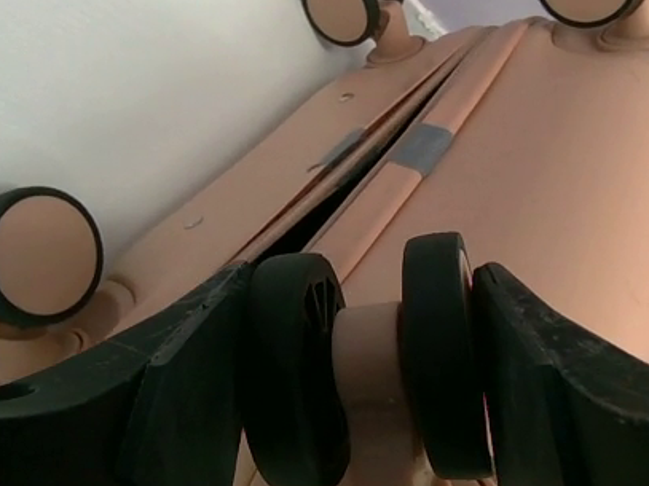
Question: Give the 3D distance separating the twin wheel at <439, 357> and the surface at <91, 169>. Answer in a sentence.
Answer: The straight-line distance between the twin wheel at <439, 357> and the surface at <91, 169> is 24.4 centimeters.

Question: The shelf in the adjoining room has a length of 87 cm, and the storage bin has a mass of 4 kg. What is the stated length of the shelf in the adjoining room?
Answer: 87 cm

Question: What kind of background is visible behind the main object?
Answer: A plain, pale surface resembling a wall is visible behind it.

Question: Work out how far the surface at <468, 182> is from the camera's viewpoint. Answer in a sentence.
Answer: Along the camera's viewing axis, the surface at <468, 182> is 23.9 centimeters out.

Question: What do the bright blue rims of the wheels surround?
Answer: The rims are black rather than bright blue, and they surround tan discs.

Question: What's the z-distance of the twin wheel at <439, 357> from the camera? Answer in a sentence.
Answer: The distance from the camera to the twin wheel at <439, 357> is 11.6 centimeters.

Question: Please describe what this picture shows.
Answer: The picture is a close view of a luggage-like object with wheels attached and a seam running along it, with gripper fingers positioned around one of the wheels.

